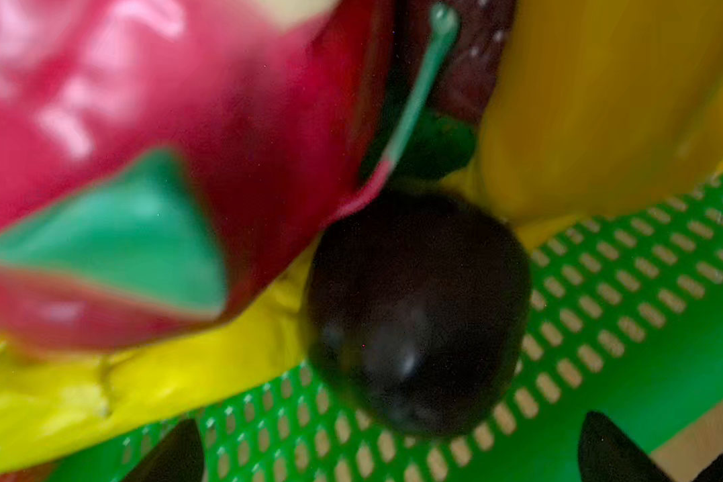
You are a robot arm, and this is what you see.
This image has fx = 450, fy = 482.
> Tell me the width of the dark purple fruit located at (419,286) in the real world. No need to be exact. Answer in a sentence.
Edge to edge, the dark purple fruit located at (419,286) spans 55 millimetres.
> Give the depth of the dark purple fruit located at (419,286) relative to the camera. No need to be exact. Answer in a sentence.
The depth of the dark purple fruit located at (419,286) is 99 millimetres.
